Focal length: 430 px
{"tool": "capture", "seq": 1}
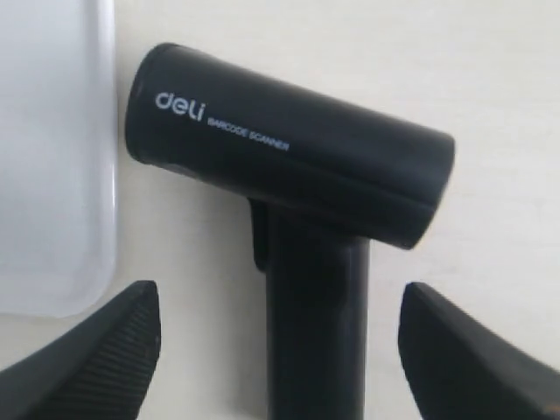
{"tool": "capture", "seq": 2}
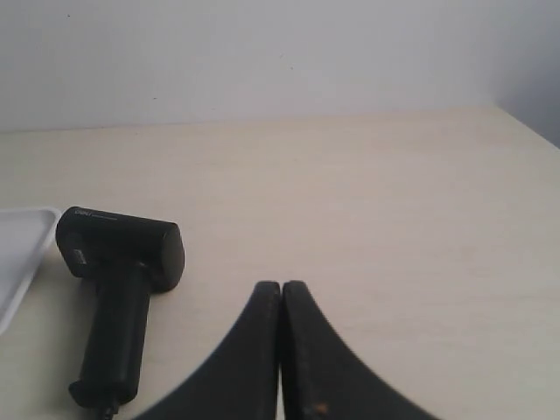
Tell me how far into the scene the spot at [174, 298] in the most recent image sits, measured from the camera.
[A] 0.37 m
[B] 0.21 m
[A] 0.37 m

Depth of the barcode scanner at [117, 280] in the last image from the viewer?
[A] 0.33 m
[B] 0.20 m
[A] 0.33 m

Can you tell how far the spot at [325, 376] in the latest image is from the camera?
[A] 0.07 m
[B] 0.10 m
[A] 0.07 m

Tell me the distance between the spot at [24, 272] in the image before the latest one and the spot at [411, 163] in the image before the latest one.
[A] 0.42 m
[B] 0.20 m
[B] 0.20 m

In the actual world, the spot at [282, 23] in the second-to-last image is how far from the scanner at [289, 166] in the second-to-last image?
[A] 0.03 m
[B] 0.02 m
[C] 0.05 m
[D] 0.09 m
[D] 0.09 m

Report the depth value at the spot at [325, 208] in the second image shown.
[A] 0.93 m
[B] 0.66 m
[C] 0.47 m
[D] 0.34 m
[C] 0.47 m

